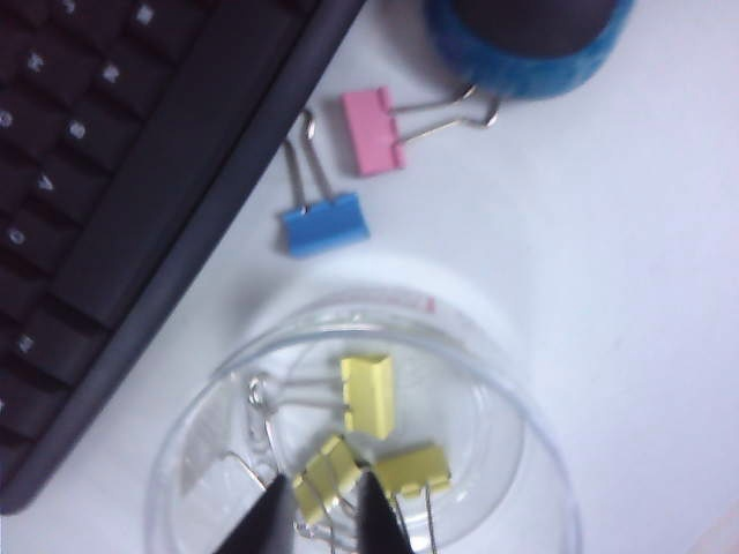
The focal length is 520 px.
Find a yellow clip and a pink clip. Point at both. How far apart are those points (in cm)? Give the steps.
Yellow clip: at (365, 374), depth ≈ 16.7 cm
Pink clip: at (367, 109), depth ≈ 16.1 cm
Difference across the image ≈ 8.3 cm
Depth difference = 16.7 - 16.1 = 0.6 cm
Distance = √(difference across the image² + depth difference²) = √(8.3² + 0.6²) = 8.3 cm
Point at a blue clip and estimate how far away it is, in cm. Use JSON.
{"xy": [327, 224], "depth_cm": 16.5}
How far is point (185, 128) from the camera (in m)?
0.144
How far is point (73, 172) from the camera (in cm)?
14.6
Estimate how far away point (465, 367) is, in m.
0.168
